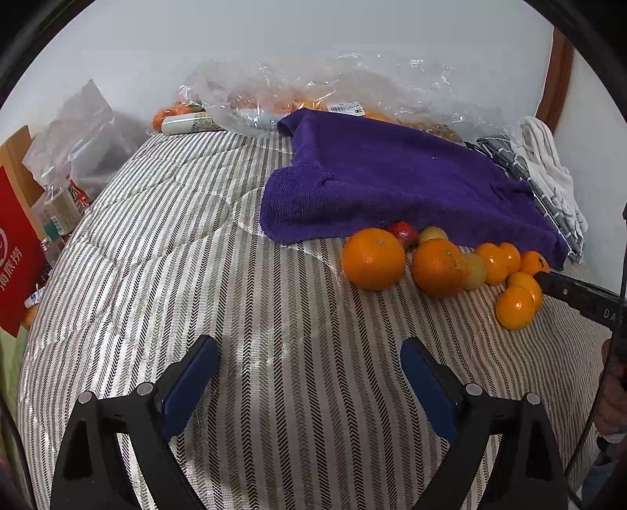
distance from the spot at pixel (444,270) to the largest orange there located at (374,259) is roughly 5 centimetres
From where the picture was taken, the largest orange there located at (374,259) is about 13 centimetres away.
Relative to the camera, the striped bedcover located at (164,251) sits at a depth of 15 centimetres.
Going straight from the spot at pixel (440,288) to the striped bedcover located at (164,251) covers 19 centimetres.
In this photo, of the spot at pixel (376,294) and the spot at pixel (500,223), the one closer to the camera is the spot at pixel (376,294).
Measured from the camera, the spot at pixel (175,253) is 15 centimetres away.
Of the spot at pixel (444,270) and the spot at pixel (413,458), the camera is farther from the spot at pixel (444,270).
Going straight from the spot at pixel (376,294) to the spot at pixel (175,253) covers 14 centimetres.
